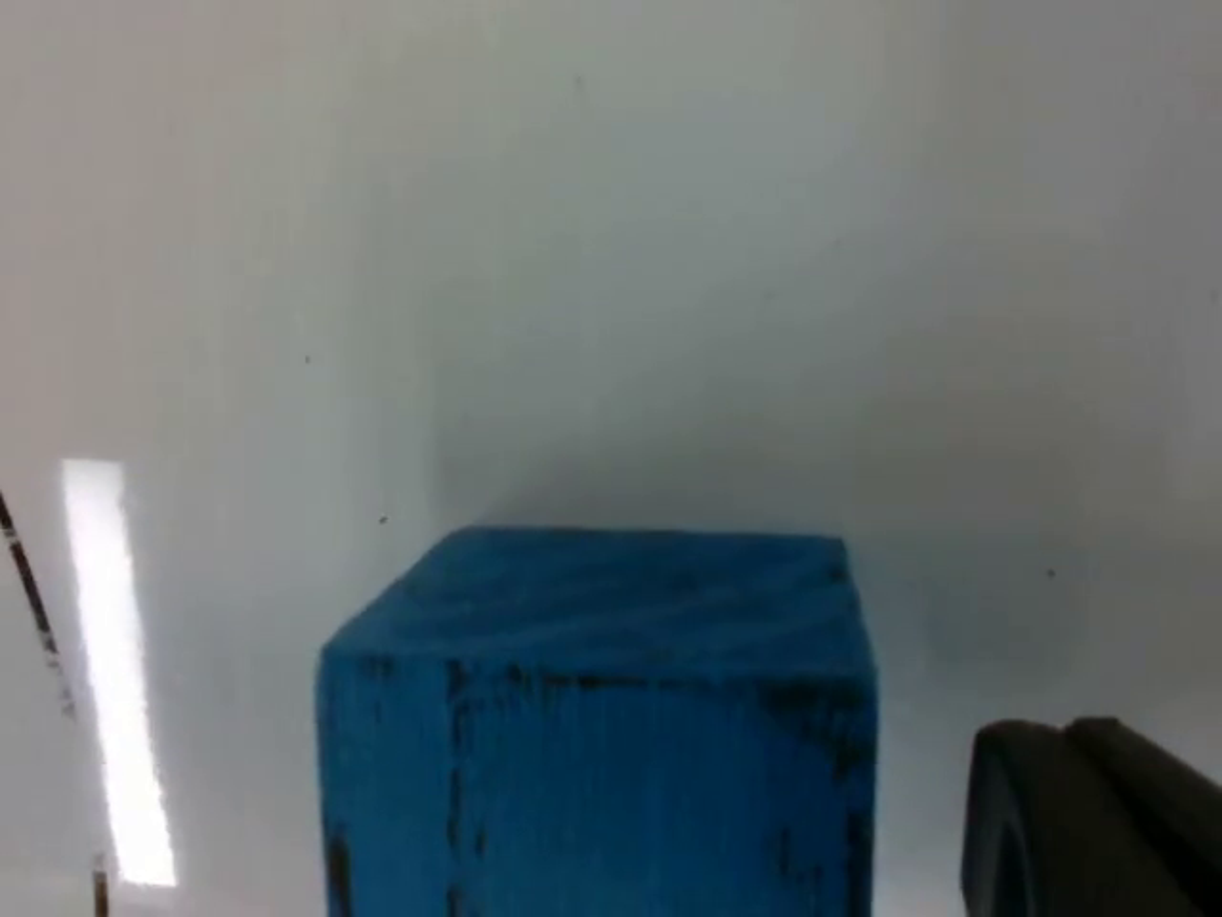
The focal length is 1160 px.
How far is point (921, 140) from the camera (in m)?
0.132
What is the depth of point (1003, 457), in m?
0.137
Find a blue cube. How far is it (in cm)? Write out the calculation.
Position in the image: (579, 725)
Edge pixels: (319, 722), (875, 722)
Apparent span = 875 - 319 = 556 px
Real span ≈ 4.8 cm
Depth = focal length * real span / apparent span = 1160 * 4.8 / 556 = 10.0 cm
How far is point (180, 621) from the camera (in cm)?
15.9
